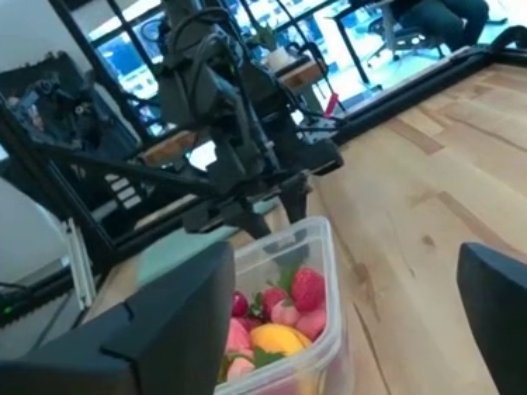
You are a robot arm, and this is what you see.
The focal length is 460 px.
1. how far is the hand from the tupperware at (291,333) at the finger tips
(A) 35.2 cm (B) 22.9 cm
B
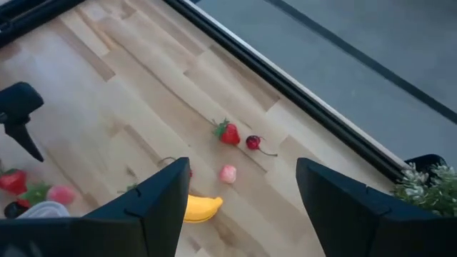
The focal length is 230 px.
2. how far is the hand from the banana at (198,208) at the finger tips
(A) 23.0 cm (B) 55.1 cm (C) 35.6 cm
A
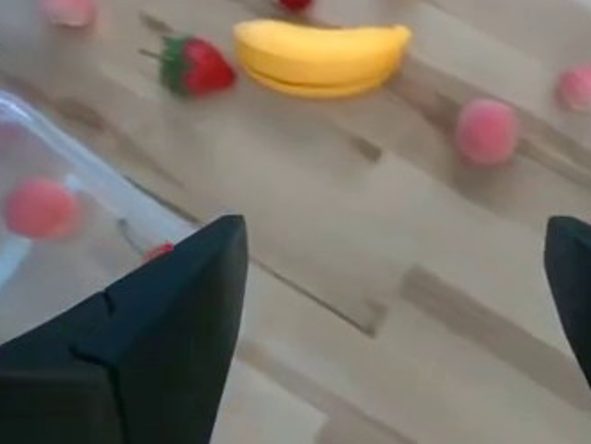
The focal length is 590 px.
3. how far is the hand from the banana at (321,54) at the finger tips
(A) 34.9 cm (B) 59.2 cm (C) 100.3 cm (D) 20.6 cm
D
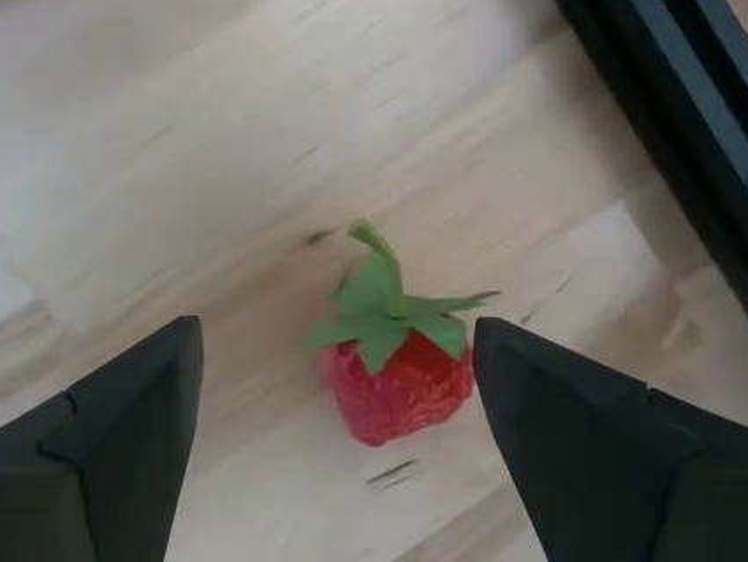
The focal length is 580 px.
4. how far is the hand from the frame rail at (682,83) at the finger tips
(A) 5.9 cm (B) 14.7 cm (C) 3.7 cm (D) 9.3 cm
D
